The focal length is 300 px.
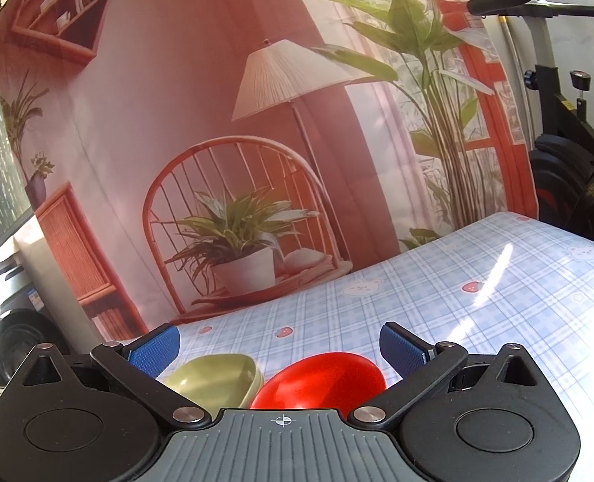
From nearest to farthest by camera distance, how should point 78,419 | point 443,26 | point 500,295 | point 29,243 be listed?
1. point 78,419
2. point 500,295
3. point 443,26
4. point 29,243

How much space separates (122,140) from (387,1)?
64.2 cm

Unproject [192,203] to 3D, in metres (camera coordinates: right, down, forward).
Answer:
(-0.218, -0.079, 0.618)

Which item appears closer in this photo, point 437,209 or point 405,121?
point 405,121

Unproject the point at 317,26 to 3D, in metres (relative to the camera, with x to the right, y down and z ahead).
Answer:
(0.046, -0.420, 0.497)

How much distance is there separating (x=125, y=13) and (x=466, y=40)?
0.757 m

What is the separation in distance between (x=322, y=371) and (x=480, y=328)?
7.04 inches

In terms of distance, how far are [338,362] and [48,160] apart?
0.809m

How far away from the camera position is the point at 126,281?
0.683m

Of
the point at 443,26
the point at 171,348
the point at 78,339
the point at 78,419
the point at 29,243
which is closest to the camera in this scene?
the point at 78,419

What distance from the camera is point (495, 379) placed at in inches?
2.46

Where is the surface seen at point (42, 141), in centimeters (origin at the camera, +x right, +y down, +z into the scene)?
(-65.4, -26.9, 56.4)

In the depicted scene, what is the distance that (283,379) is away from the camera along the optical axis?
267mm

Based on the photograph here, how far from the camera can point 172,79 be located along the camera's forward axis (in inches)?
20.95

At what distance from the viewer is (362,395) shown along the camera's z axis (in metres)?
0.236

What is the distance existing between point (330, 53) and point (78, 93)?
0.580 meters

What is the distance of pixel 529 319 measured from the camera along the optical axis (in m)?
0.253

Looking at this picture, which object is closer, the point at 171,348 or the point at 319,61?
the point at 171,348

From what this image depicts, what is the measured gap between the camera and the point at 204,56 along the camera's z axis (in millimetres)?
517

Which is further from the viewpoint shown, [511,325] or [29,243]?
[29,243]

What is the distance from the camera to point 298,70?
1.737ft

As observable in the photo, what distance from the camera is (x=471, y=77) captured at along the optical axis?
20.38 inches

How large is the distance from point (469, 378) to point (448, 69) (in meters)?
0.649
